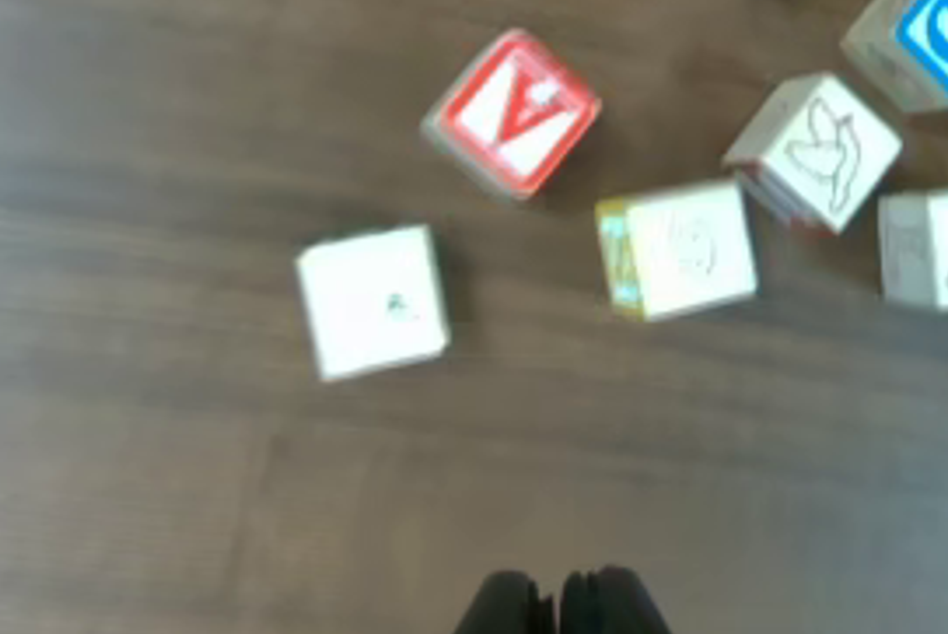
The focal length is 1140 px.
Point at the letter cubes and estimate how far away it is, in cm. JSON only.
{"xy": [813, 148], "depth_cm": 29.3}
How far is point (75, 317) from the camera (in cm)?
28.0
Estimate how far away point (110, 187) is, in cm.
28.1
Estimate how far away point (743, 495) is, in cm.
32.4
